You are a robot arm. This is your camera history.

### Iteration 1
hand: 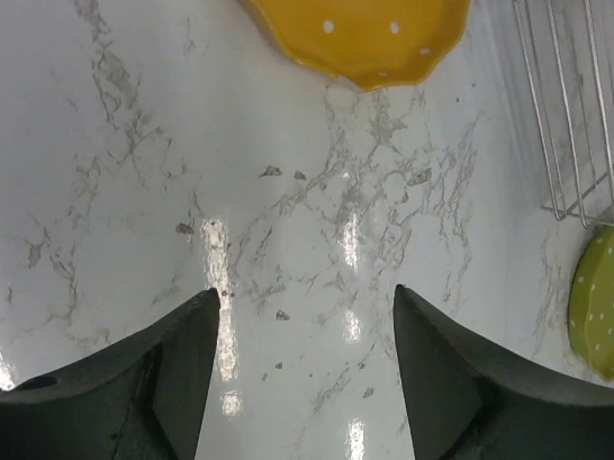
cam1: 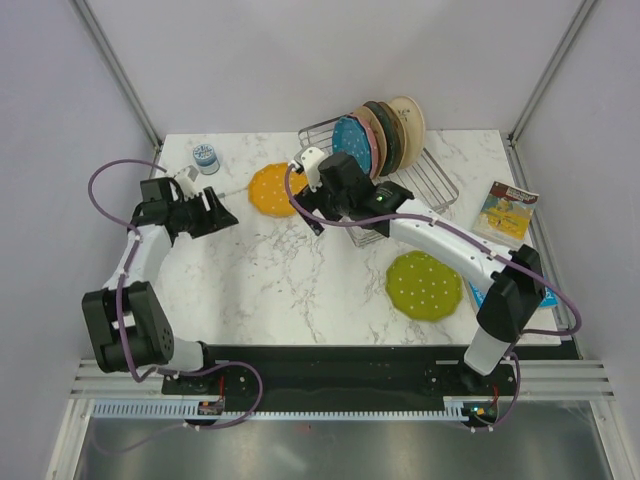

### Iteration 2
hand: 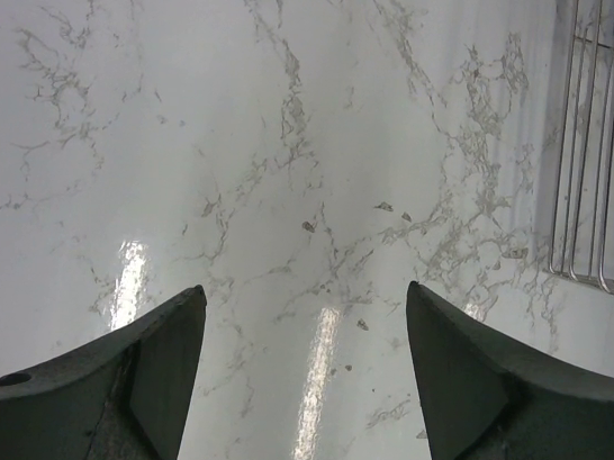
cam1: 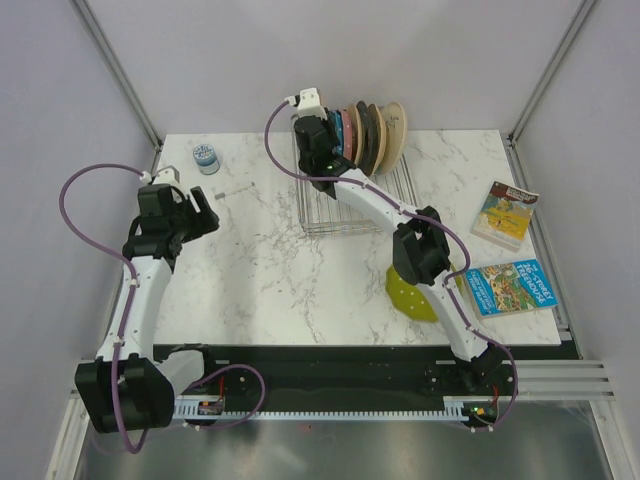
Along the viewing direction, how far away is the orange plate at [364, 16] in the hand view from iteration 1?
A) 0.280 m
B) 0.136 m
A
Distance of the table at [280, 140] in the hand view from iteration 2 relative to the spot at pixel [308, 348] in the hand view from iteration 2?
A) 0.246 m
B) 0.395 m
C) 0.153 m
C
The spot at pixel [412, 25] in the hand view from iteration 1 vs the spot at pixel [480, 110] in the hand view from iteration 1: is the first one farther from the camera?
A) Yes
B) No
B
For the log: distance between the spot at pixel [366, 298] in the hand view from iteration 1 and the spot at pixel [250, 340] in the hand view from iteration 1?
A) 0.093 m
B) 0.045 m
A
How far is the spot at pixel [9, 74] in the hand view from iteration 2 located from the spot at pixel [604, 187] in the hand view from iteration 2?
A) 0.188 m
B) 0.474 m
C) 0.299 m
B
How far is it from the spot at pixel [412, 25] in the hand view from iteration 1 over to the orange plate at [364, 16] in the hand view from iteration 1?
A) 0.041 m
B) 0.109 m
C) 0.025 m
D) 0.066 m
A
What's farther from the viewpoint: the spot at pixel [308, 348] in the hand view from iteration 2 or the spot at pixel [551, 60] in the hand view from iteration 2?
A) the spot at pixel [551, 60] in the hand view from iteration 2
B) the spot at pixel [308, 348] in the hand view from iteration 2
A
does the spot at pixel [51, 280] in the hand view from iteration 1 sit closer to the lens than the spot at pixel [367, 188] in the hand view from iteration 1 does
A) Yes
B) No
A
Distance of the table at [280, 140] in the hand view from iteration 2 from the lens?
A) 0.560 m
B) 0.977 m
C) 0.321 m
C
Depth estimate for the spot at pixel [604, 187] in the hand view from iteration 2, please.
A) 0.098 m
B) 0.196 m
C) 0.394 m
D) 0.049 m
C
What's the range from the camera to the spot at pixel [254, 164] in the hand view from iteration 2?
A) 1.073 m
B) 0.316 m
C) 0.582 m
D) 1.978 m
B
